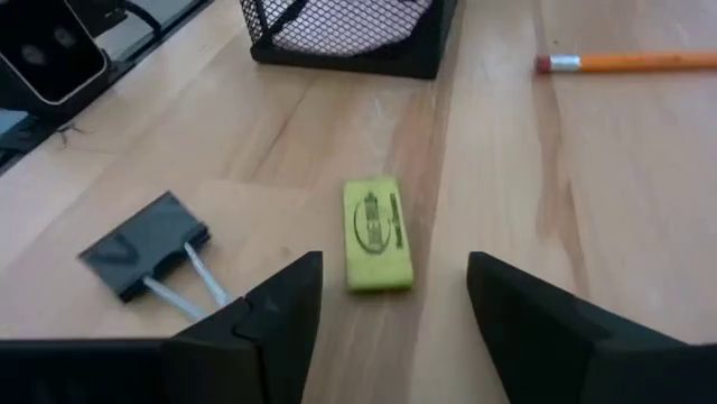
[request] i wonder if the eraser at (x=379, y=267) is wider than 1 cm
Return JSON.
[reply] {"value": true}
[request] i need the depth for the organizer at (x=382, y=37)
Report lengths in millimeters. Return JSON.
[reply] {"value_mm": 178}
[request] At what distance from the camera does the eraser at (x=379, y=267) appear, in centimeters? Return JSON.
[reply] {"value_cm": 11.4}
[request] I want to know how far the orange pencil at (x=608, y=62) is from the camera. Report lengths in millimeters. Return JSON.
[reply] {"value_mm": 177}
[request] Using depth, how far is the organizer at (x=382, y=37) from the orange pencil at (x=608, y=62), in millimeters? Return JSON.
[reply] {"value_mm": 112}
